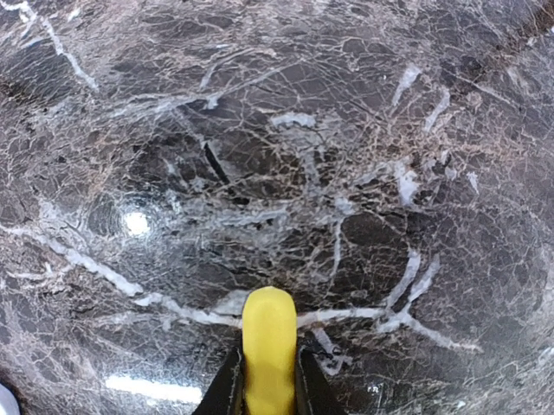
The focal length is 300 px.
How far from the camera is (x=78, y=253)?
0.336ft

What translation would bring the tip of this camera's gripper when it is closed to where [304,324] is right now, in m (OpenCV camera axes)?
(0.012, -0.012, 0.003)

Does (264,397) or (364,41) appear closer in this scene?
(264,397)

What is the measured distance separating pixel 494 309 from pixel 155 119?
156mm

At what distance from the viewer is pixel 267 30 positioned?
0.346ft

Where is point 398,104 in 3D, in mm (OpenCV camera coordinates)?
(49, -40, 101)

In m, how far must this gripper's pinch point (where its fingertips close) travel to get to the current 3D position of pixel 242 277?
0.030

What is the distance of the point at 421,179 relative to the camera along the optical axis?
0.098m

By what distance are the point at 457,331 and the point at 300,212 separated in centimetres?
7.9

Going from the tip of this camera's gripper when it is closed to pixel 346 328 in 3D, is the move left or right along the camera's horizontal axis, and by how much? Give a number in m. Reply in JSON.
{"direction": "right", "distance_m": 0.027}

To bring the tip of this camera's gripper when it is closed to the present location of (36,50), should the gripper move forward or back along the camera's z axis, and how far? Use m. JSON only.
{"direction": "forward", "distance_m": 0.019}

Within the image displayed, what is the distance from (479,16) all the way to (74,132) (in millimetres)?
202

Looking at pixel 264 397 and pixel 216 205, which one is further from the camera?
pixel 216 205

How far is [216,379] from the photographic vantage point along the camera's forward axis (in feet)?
0.230

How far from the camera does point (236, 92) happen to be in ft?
0.341

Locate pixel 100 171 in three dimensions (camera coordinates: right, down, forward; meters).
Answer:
(-0.067, -0.015, 0.104)

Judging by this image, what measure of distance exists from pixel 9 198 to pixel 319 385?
0.505ft

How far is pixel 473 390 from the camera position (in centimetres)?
9.0

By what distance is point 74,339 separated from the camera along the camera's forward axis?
0.100 meters

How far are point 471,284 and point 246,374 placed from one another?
0.089 metres

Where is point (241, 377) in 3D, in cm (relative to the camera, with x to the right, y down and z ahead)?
(-0.8, 4.8, 7.4)

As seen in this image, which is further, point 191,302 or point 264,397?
point 191,302

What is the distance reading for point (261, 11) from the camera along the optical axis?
10.6 cm

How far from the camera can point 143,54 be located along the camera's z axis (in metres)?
0.107

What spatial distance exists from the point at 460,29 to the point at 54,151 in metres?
0.195
